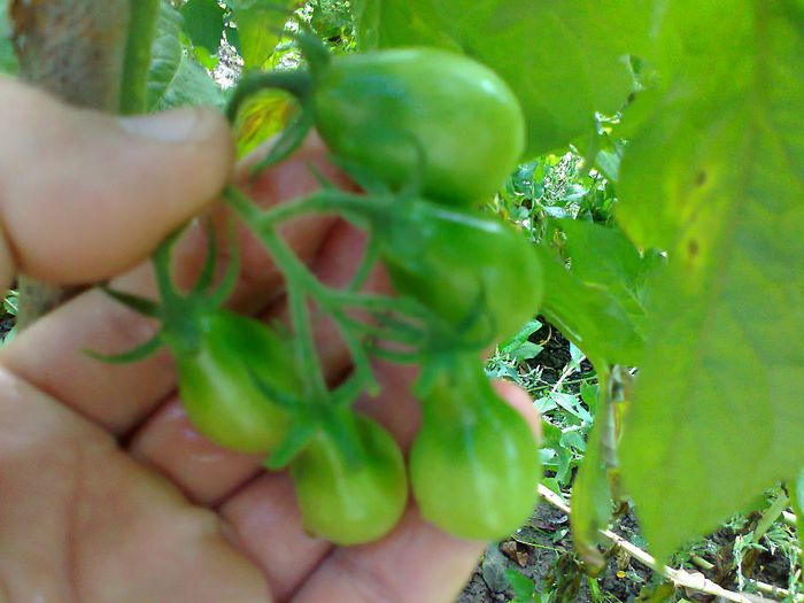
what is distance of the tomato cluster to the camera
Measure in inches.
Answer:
8.0 inches
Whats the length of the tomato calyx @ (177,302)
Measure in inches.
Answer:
1.1 inches
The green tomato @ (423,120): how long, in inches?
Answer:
1.4 inches
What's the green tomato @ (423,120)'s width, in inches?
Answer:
0.9 inches
